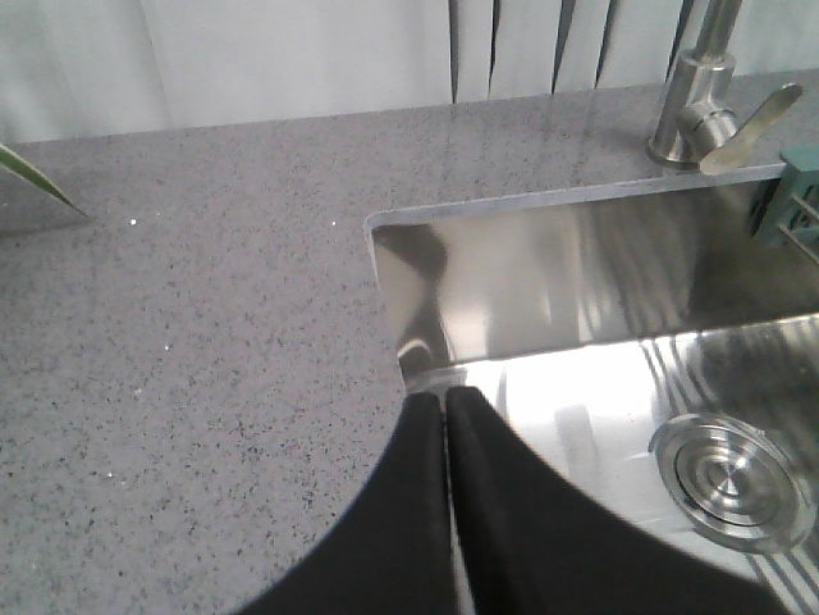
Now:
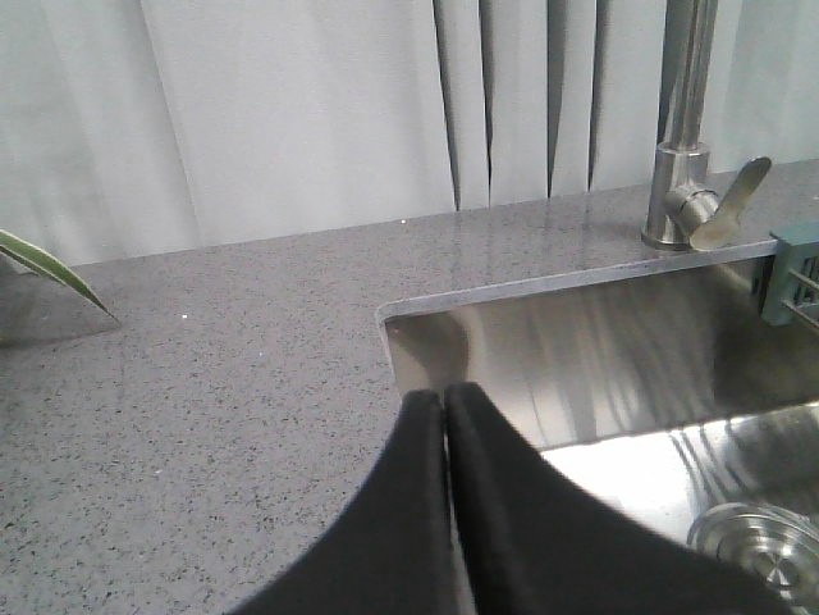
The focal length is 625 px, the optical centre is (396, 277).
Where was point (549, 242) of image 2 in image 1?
[550, 149]
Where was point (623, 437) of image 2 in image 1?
[596, 345]
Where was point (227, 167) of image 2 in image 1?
[200, 38]
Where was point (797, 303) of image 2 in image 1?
[792, 227]
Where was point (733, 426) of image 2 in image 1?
[704, 338]
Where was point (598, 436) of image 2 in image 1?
[571, 343]
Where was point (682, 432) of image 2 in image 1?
[654, 342]
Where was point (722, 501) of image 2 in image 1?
[684, 411]
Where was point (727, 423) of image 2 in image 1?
[698, 335]
